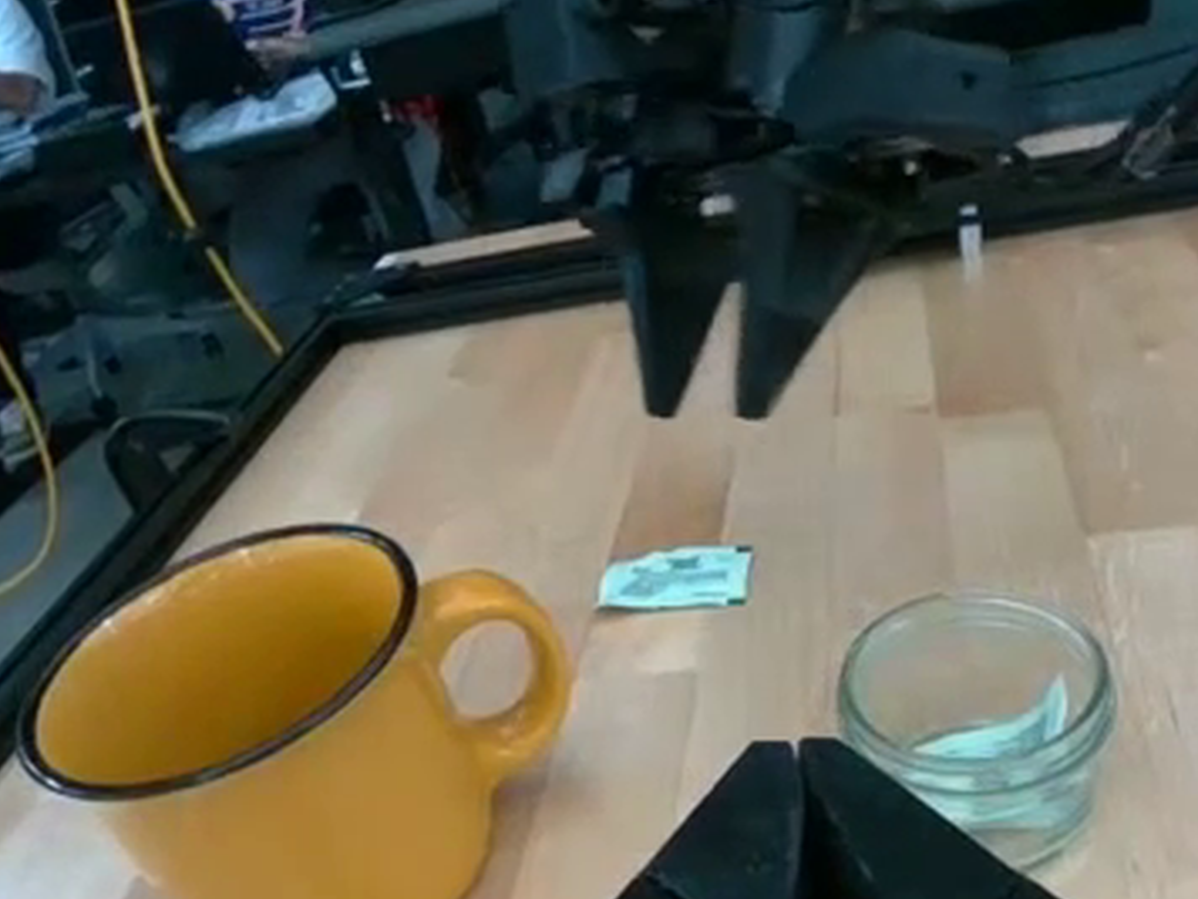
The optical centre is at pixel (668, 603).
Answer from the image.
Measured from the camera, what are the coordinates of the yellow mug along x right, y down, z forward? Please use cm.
[-10.1, 6.1, 28.1]
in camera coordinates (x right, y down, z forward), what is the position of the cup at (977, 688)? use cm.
[9.2, 2.5, 32.6]
